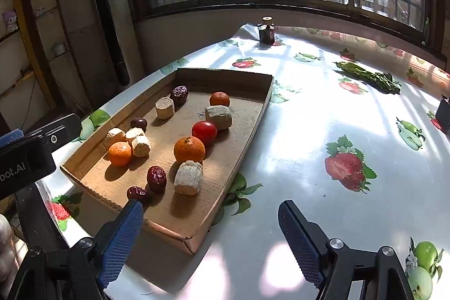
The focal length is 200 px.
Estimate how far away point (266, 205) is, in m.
0.180
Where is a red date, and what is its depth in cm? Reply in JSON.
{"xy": [156, 177], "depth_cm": 19.6}
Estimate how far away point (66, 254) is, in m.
0.059
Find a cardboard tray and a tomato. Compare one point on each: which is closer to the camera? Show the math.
Cardboard tray: pixel (183, 220), depth ≈ 17.8 cm
Tomato: pixel (203, 129), depth ≈ 23.2 cm
Depths: 17.8 < 23.2
Closer: cardboard tray
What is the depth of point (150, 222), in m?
0.138
